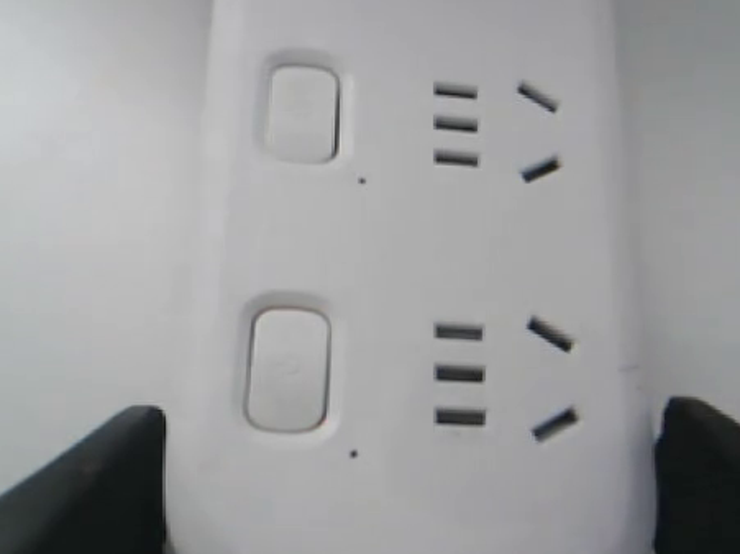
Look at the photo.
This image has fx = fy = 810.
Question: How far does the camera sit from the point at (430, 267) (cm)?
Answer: Around 12.4 cm

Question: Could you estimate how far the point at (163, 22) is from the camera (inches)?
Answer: Around 6.4 in

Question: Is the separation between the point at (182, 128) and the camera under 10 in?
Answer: Yes

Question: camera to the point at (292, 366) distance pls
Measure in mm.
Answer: Around 116 mm

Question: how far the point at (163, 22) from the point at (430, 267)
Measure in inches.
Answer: Around 3.2 in

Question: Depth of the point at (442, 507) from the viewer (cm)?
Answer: Around 11.2 cm

